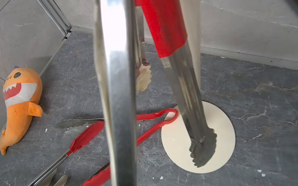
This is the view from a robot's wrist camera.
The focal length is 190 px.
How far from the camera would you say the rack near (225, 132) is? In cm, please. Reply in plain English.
The camera is separated from the rack near (225, 132) by 37.5 cm.
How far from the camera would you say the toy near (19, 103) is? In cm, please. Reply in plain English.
The camera is separated from the toy near (19, 103) by 46.1 cm.
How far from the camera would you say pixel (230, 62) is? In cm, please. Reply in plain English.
The camera is separated from pixel (230, 62) by 44.5 cm.
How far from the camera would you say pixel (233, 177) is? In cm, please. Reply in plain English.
The camera is separated from pixel (233, 177) by 34.3 cm.
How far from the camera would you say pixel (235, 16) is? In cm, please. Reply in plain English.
The camera is separated from pixel (235, 16) by 38.4 cm.
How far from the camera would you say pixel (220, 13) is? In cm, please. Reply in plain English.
The camera is separated from pixel (220, 13) by 39.2 cm.
